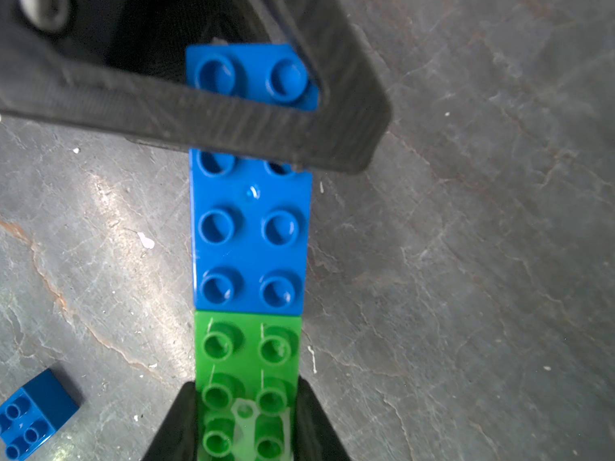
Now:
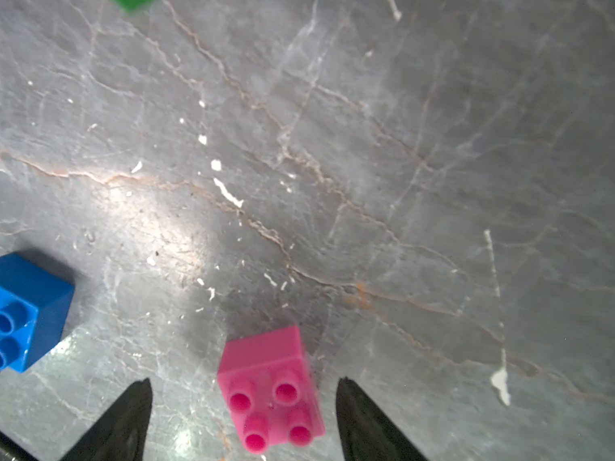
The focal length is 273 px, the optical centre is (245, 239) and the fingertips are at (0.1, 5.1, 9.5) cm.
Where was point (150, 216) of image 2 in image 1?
[148, 394]
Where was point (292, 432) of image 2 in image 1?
out of view
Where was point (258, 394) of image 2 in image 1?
out of view
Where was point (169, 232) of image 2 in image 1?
[155, 408]
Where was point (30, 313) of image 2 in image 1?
[48, 430]
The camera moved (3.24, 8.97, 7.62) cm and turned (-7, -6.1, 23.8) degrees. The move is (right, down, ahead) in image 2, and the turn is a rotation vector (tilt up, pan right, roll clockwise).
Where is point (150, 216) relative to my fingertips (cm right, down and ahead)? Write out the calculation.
Same point in image 1: (148, 394)
Lens distortion: small, but non-square pixels can throw off triangulation
Depth ≈ 10.7 cm
Right of the camera = (x - centre x) · depth / focal length = (150 - 245) · 10.7 / 273 = -3.7 cm
Down from the camera = (y - centre y) · depth / focal length = (216 - 239) · 10.7 / 273 = -0.9 cm
Offset = (right, down, depth) - fingertips = (-3.7, -0.9, 10.7) - (0.1, 5.1, 9.5) = (-3.8, -6.0, 1.2) cm
Between the fingers? no
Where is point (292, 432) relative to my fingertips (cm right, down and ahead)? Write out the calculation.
Same point in image 1: out of view, so can't triangulate
Depth ≈ 9.0 cm
Right of the camera ≈ 1.6 cm
Down from the camera ≈ 6.0 cm
Offset = (right, down, depth) - fingertips = (1.6, 6.0, 9.0) - (0.1, 5.1, 9.5) = (1.5, 0.9, -0.5) cm
Between the fingers? yes
